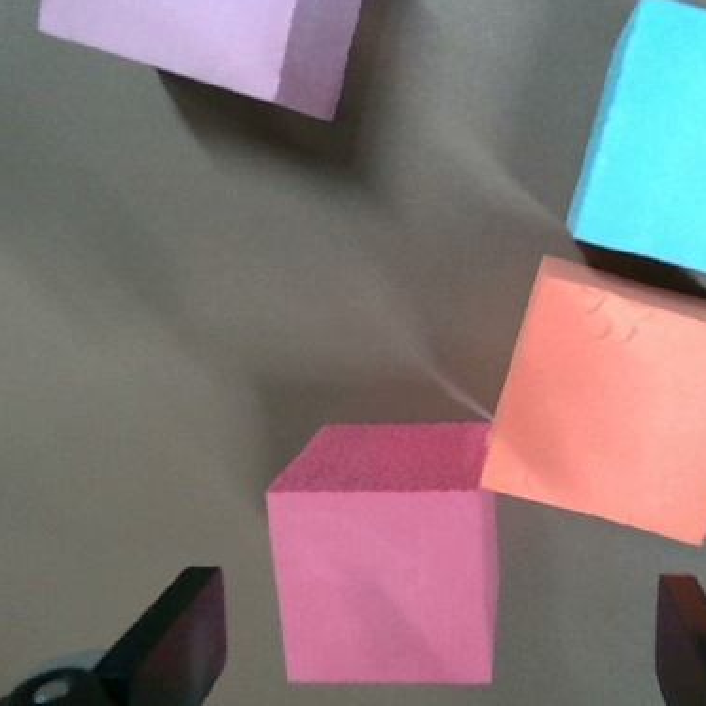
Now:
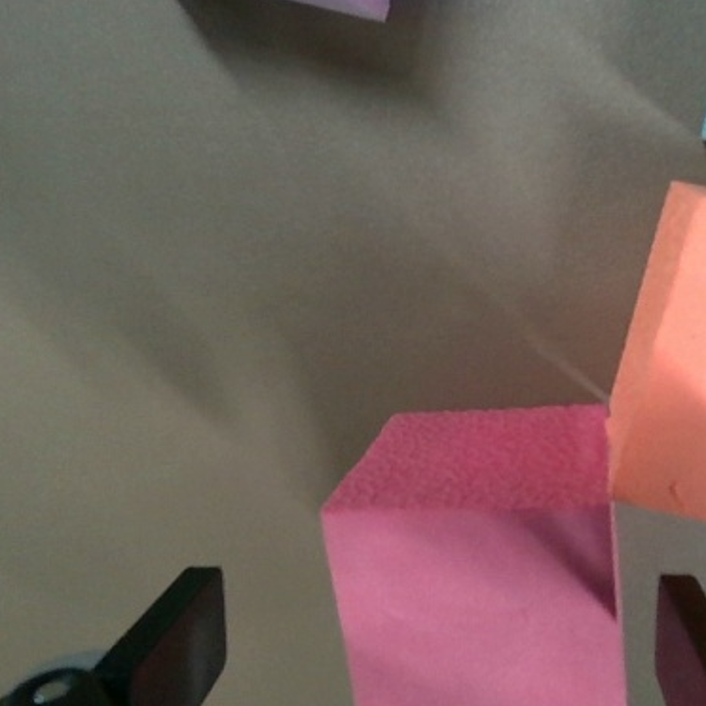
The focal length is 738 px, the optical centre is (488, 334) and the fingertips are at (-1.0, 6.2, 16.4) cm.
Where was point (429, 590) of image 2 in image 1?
[346, 553]
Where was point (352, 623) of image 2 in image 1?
[284, 579]
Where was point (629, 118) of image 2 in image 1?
[514, 206]
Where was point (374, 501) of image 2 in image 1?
[307, 486]
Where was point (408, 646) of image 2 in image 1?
[328, 597]
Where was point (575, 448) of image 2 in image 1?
[462, 453]
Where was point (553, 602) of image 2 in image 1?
[437, 563]
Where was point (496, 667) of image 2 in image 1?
[393, 613]
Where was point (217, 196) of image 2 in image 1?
[188, 244]
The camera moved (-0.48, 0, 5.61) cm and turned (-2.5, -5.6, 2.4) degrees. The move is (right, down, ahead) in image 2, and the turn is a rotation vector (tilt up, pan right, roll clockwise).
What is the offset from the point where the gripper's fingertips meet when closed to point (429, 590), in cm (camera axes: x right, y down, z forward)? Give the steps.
In image 1: (346, 553)
Lens distortion: small
Corrected for the turn = (346, 553) rotated by (2.5, 5.6, -2.4) degrees = (429, 520)
Parallax in y = 520 - 590 = -70 px
Pixels from centre = 520 - 334 = 186 px
Depth = (focal length * move down - pixels from centre * move ahead) / parallax = (738 * 0 - 186 * 5.61) / (-70) = (0 - 1043.46) / (-70) = -1043.46 / (-70) = 14.9 cm
Right of the camera = (x - centre x) * depth / focal length = (429 - 488) * 14.9 / 738 = -1.2 cm
Down from the camera = (y - centre y) * depth / focal length = (590 - 334) * 14.9 / 738 = 5.2 cm
From the fingertips = (right, down, depth) - fingertips = (-1.2, 5.2, 14.9) - (-1.0, 6.2, 16.4) = (-0.2, -1.0, -1.5) cm
Between the fingers? maybe
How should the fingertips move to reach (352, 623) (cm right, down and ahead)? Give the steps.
In image 1: (284, 579)
Lens distortion: small
Corrected for the turn = (284, 579) rotated by (2.5, 5.6, -2.4) degrees = (371, 546)
Parallax in y = 546 - 623 = -77 px
Pixels from centre = 546 - 334 = 212 px
Depth = (focal length * move down - pixels from centre * move ahead) / parallax = (738 * 0 - 212 * 5.61) / (-77) = (0 - 1189.32) / (-77) = -1189.32 / (-77) = 15.4 cm
Right of the camera = (x - centre x) * depth / focal length = (352 - 488) * 15.4 / 738 = -2.8 cm
Down from the camera = (y - centre y) * depth / focal length = (623 - 334) * 15.4 / 738 = 6.0 cm
From the fingertips = (right, down, depth) - fingertips = (-2.8, 6.0, 15.4) - (-1.0, 6.2, 16.4) = (-1.8, -0.2, -1.0) cm
Between the fingers? yes
